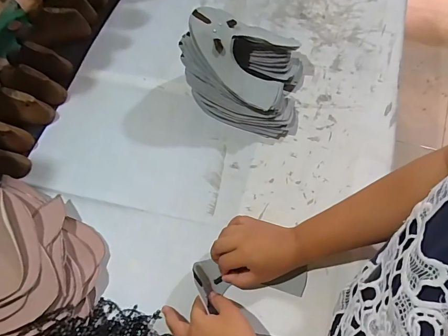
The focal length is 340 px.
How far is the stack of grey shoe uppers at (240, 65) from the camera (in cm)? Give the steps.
Endpoints: (179, 41), (297, 88)
Actual size ≈ 20.4 cm
Size in the image = sqrt((297 - 179)^2 + (88 - 41)^2) = 127 px
Distance = focal length * actual size / size in the image = 340 * 20.4 / 127 = 54.6 cm
